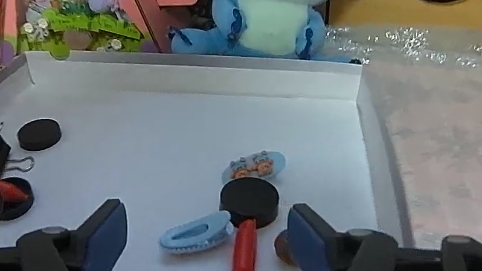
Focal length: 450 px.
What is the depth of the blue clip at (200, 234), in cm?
22.8
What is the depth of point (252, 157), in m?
0.276
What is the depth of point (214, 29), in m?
0.383
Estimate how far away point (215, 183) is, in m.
0.275
